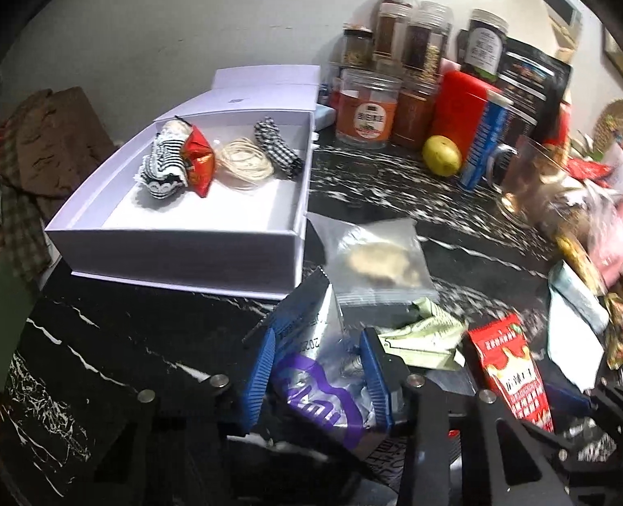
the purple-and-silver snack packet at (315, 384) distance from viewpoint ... 9.0 cm
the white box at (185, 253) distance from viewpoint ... 13.5 cm
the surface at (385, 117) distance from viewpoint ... 30.2 cm
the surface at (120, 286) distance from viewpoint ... 15.8 cm
